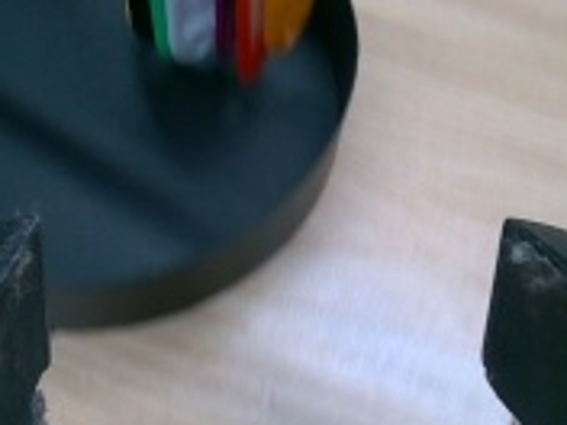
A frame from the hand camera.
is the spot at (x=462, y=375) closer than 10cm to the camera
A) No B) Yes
A

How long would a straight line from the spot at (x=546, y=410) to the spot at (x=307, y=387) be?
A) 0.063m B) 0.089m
B

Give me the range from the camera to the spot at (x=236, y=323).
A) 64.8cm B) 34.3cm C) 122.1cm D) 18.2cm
D

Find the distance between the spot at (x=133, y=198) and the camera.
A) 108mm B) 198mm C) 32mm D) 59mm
B

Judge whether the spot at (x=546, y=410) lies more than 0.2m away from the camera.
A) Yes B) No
B

